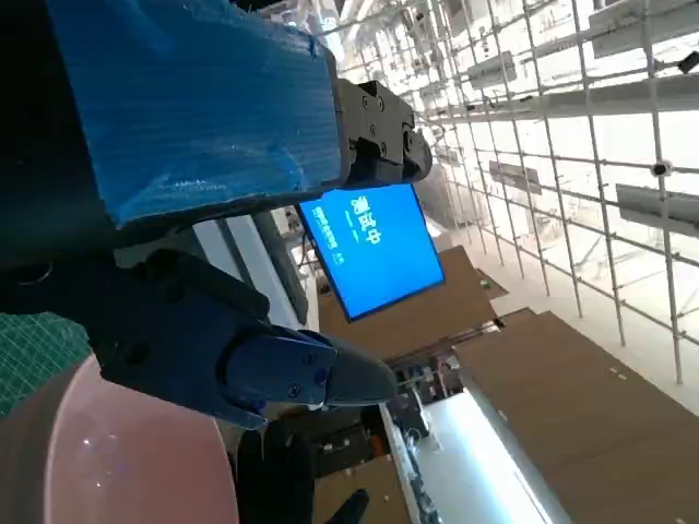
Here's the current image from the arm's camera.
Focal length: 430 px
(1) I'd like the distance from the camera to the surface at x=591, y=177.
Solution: Roughly 354.3 cm from the viewpoint.
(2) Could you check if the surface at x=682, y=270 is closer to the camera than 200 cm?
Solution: No.
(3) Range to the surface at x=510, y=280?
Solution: The depth is 469.1 cm.
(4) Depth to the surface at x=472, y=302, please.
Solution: Roughly 379.2 cm.
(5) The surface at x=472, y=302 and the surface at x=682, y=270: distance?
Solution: They're about 151.7 cm apart.
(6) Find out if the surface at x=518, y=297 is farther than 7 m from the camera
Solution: No.
